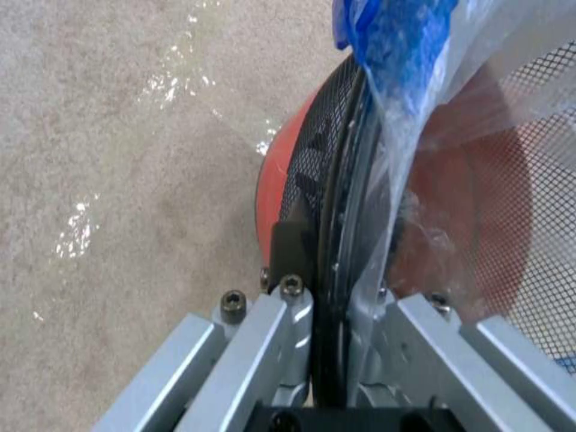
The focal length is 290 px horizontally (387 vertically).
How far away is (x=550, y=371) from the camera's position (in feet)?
0.223

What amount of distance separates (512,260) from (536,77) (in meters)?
0.093

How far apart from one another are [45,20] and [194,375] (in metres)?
0.513

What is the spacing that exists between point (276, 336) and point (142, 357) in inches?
13.83

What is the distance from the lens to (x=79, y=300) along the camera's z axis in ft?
1.196

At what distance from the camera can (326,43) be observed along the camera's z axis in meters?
0.443

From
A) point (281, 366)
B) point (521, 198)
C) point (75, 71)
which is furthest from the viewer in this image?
point (75, 71)

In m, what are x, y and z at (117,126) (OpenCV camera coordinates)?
(-0.230, -0.091, 0.395)

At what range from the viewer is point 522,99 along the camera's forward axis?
0.165 metres

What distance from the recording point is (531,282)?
0.190 metres

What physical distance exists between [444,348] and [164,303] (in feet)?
1.200

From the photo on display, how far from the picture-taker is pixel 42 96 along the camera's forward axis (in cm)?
39.1

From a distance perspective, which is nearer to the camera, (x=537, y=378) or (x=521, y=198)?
(x=537, y=378)

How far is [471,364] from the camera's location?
68mm

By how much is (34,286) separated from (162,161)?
7.67 inches

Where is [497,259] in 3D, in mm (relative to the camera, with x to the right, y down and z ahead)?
(150, 24, 205)

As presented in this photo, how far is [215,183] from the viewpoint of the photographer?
399 millimetres

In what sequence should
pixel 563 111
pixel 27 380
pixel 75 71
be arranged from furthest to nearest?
pixel 75 71 → pixel 27 380 → pixel 563 111

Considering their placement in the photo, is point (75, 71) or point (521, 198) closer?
point (521, 198)

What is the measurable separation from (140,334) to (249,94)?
0.282 m

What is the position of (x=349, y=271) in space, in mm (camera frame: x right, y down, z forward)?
(21, 14, 99)

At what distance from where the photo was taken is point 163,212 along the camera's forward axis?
387 millimetres

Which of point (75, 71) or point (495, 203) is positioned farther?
point (75, 71)
